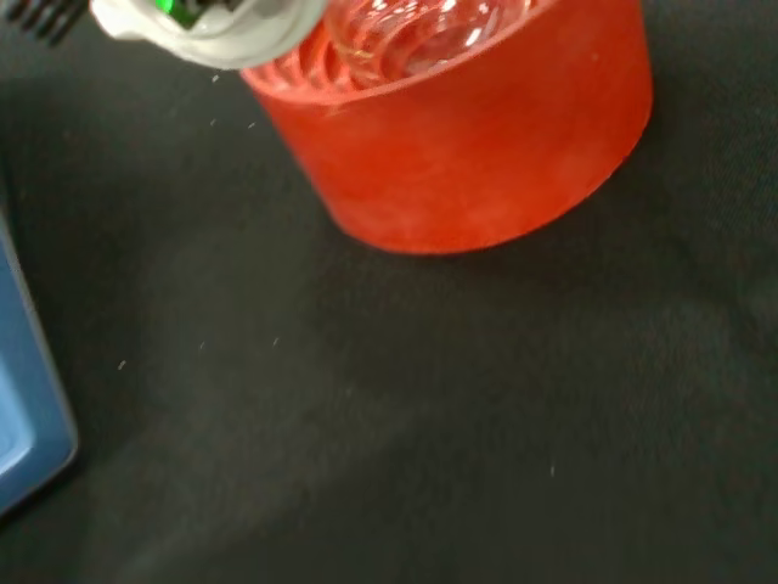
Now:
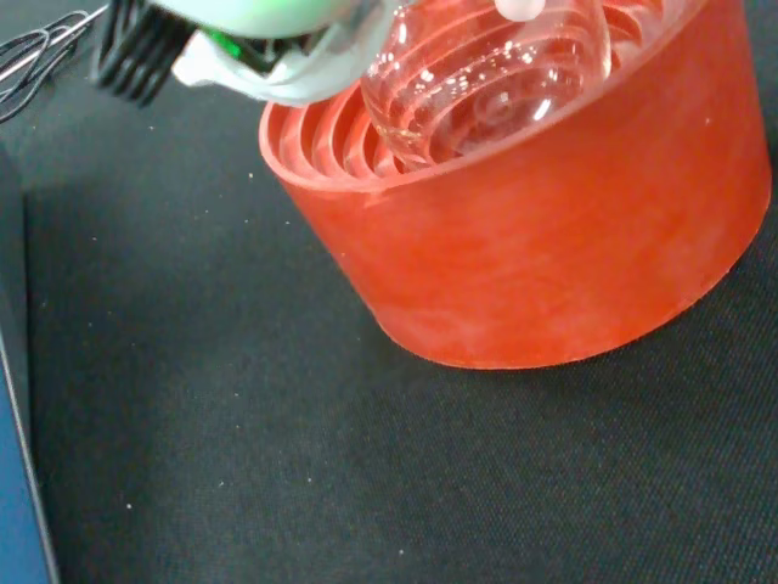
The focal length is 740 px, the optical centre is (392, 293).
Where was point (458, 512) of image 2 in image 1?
[394, 360]
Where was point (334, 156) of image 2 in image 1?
[300, 71]
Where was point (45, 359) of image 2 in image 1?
[30, 243]
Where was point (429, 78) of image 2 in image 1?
[381, 6]
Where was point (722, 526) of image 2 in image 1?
[584, 363]
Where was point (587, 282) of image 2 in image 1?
[499, 183]
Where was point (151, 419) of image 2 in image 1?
[135, 294]
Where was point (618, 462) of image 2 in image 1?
[515, 321]
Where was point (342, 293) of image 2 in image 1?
[300, 190]
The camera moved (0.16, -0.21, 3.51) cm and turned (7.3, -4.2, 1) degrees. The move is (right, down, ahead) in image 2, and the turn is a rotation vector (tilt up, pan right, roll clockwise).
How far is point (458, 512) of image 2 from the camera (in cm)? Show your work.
In image 1: (394, 360)
Lens distortion: small
Corrected for the turn = (394, 360) rotated by (-7.3, 4.2, -1) degrees = (451, 457)
Parallax in y = 457 - 512 = -55 px
Pixels from centre = 457 - 293 = 164 px
Depth = (focal length · move down - pixels from centre · move ahead) / parallax = (740 · (-0.21) - 164 · 3.51) / (-55) = (-155.4 - 575.64) / (-55) = -731.04 / (-55) = 13.3 cm
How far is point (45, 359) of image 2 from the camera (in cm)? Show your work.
In image 1: (30, 243)
Lens distortion: small
Corrected for the turn = (30, 243) rotated by (-7.3, 4.2, -1) degrees = (95, 343)
Parallax in x = 95 - 45 = 50 px
Pixels from centre = 95 - 392 = -297 px
Depth = (focal length · move right - pixels from centre · move ahead) / parallax = (740 · 0.16 - (-297) · 3.51) / 50 = (118.4 - (-1042.47)) / 50 = 1160.87 / 50 = 23.2 cm
